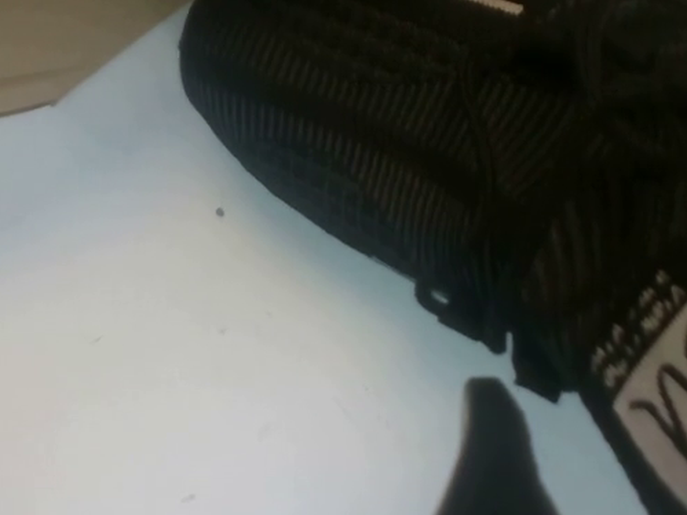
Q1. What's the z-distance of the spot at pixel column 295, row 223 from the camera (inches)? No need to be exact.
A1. It's 11in away.

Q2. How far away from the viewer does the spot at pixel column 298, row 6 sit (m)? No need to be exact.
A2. 0.21m.

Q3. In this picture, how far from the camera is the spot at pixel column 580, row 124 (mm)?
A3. Roughly 169mm.

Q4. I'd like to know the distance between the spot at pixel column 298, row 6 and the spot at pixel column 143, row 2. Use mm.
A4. Approximately 65mm.

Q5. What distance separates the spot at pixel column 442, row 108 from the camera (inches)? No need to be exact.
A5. Depth: 8in.

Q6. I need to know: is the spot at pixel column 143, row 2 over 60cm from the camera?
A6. Nope.

